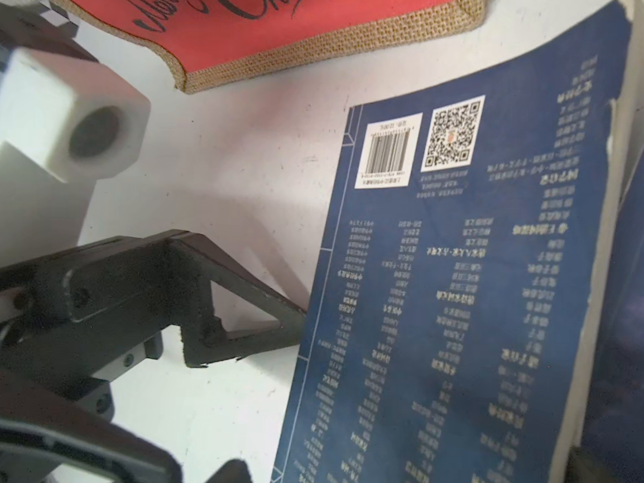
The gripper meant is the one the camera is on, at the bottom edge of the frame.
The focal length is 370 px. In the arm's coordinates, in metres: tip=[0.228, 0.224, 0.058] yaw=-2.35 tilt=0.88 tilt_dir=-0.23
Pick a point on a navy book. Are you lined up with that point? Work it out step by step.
Navy book: at (442, 378)
Going straight down, the gripper lands at: (418, 458)
Offset right in the image ≈ 0.009 m
Offset up in the image ≈ 0.022 m
Image right, in the arm's axes = (cos(yaw), sin(yaw)) = (cos(-2.35), sin(-2.35)) = (-0.703, -0.711)
Image up, in the arm's axes = (-sin(yaw), cos(yaw)) = (0.711, -0.703)
Move = offset right · image right + offset up · image up = 0.009 · (-0.703, -0.711) + 0.022 · (0.711, -0.703) = (0.009, -0.022) m
Goal = tip + move = (0.228, 0.224) + (0.009, -0.022) = (0.237, 0.202) m
Length of the move = √(0.009² + (-0.022)²) = 0.024 m
Lined up (within 0.02 m)? 0.024 ≥ 0.02, so no
